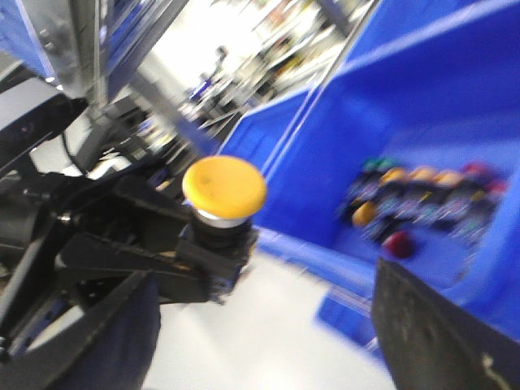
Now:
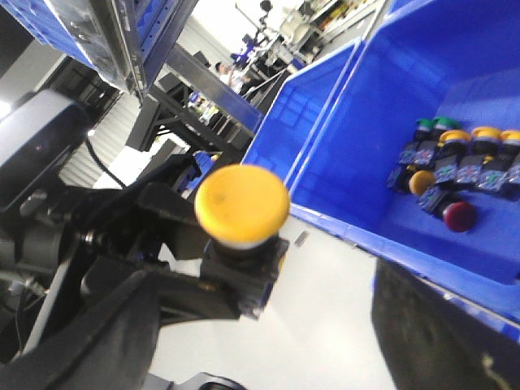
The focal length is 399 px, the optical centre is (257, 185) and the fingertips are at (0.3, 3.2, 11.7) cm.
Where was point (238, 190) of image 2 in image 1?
[222, 175]
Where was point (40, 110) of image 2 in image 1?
[26, 93]
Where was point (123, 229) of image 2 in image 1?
[95, 217]
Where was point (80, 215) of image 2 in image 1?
[57, 196]
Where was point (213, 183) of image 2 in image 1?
[199, 167]
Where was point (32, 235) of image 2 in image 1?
[3, 213]
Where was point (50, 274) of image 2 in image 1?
[21, 250]
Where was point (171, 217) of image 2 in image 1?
[146, 206]
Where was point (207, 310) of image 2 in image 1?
[178, 293]
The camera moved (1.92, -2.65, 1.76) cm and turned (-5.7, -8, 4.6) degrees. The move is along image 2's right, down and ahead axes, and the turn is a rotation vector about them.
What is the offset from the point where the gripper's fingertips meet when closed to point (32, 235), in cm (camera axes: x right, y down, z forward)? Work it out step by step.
Same point in image 1: (3, 213)
Lens distortion: small
Corrected for the turn = (3, 213) rotated by (5.7, 8, -4.6) degrees = (77, 189)
Parallax in y = 189 - 235 = -46 px
Pixels from centre = 189 - 185 = 4 px
Depth = (focal length * move down - pixels from centre * move ahead) / parallax = (399 * (-2.65) - 4 * 1.76) / (-46) = (-1057.35 - 7.04) / (-46) = -1064.39 / (-46) = 23.1 cm
Right of the camera = (x - centre x) * depth / focal length = (32 - 257) * 23.1 / 399 = -13.0 cm
Down from the camera = (y - centre y) * depth / focal length = (235 - 185) * 23.1 / 399 = 2.9 cm
From the fingertips = (right, down, depth) - fingertips = (-13.0, 2.9, 23.1) - (0.3, 3.2, 11.7) = (-13.3, -0.3, 11.4) cm
Is that point where the fingertips would close? no
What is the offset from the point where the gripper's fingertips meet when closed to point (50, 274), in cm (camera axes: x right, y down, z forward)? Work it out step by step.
Same point in image 1: (21, 250)
Lens distortion: small
Corrected for the turn = (21, 250) rotated by (5.7, 8, -4.6) degrees = (97, 222)
Parallax in y = 222 - 274 = -52 px
Pixels from centre = 222 - 185 = 37 px
Depth = (focal length * move down - pixels from centre * move ahead) / parallax = (399 * (-2.65) - 37 * 1.76) / (-52) = (-1057.35 - 65.12) / (-52) = -1122.47 / (-52) = 21.6 cm
Right of the camera ~ -11.0 cm
Down from the camera ~ 4.8 cm
From the fingertips = (right, down, depth) - fingertips = (-11.0, 4.8, 21.6) - (0.3, 3.2, 11.7) = (-11.3, 1.6, 9.9) cm
Is that point where the fingertips would close? no
